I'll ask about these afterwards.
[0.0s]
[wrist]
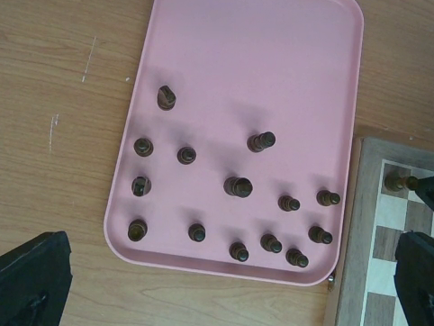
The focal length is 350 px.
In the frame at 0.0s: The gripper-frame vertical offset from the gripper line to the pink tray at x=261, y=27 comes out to 11mm up.
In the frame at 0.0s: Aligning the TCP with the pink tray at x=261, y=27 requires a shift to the right.
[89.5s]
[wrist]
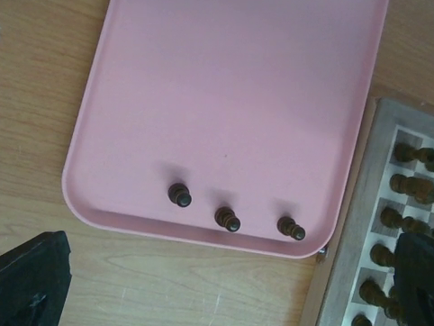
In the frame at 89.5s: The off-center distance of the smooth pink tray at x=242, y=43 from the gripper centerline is 8mm to the right.
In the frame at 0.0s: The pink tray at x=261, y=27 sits 369mm from the camera.
